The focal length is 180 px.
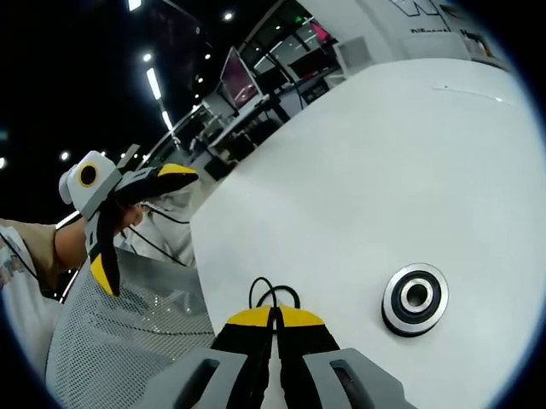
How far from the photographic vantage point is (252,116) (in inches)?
23.11

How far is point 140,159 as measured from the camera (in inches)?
143.19

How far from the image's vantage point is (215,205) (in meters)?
0.417

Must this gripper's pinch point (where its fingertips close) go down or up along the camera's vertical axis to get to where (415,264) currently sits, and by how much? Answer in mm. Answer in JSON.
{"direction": "up", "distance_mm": 33}

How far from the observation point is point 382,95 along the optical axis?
294 millimetres

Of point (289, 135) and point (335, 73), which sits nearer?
point (289, 135)

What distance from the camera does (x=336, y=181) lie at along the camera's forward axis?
0.207 meters

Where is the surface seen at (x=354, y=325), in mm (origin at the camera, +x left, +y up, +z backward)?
(-53, -73, -97)

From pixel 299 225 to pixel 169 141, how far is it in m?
5.018

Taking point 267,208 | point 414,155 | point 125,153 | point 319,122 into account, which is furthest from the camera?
point 125,153

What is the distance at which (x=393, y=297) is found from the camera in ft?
0.257

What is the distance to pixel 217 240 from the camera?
29.4 centimetres

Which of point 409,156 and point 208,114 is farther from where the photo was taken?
point 208,114

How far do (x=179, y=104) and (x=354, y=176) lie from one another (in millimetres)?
4919

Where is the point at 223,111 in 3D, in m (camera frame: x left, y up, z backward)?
(1.414, 2.863, -4.151)

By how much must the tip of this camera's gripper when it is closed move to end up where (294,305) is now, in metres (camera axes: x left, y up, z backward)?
(-0.012, -0.012, -0.009)

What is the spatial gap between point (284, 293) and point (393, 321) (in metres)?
0.099

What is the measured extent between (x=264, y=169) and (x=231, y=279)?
9.50 inches

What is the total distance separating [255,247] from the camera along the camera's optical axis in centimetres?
21.9

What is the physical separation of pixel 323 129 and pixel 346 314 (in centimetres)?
34.4

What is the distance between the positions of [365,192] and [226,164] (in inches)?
140.09

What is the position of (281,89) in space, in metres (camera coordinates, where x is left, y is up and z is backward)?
(-0.098, 1.836, -2.123)

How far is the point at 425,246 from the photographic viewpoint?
9.6 cm

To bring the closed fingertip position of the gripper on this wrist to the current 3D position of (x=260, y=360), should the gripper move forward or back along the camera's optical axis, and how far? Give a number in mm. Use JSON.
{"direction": "back", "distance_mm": 74}

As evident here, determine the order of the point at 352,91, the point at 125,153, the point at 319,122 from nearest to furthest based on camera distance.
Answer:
the point at 319,122, the point at 352,91, the point at 125,153

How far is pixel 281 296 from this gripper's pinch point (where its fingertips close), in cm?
2.7

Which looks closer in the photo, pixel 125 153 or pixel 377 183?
pixel 377 183
